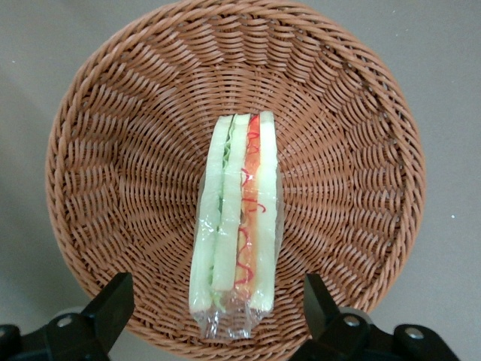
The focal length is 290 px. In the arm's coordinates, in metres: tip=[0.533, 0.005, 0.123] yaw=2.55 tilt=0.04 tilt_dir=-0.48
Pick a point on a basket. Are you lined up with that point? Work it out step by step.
Basket: at (113, 165)
Going straight down, the gripper lands at: (220, 277)
Offset right in the image ≈ -0.109 m
Offset up in the image ≈ 0.053 m
Image right, in the arm's axes = (cos(yaw), sin(yaw)) = (cos(2.55), sin(2.55)) = (-0.830, 0.558)
Image up, in the arm's axes = (-sin(yaw), cos(yaw)) = (-0.558, -0.830)
Move = offset right * image right + offset up * image up = -0.109 * (-0.830, 0.558) + 0.053 * (-0.558, -0.830) = (0.061, -0.105) m
Target = tip + move = (0.533, 0.005) + (0.061, -0.105) = (0.594, -0.100) m
Length of the move = sqrt(0.061^2 + (-0.105)^2) = 0.121 m
Lined up (within 0.02 m)? 0.121 >= 0.02, so no
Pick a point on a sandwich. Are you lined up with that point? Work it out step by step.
Sandwich: at (237, 218)
Going straight down, the gripper lands at: (220, 277)
Offset right in the image ≈ 0.008 m
Offset up in the image ≈ 0.028 m
Image right, in the arm's axes = (cos(yaw), sin(yaw)) = (cos(2.55), sin(2.55)) = (-0.830, 0.558)
Image up, in the arm's axes = (-sin(yaw), cos(yaw)) = (-0.558, -0.830)
Move = offset right * image right + offset up * image up = 0.008 * (-0.830, 0.558) + 0.028 * (-0.558, -0.830) = (-0.022, -0.019) m
Target = tip + move = (0.533, 0.005) + (-0.022, -0.019) = (0.511, -0.014) m
Length of the move = sqrt((-0.022)^2 + (-0.019)^2) = 0.029 m
Lined up (within 0.02 m)? 0.029 >= 0.02, so no
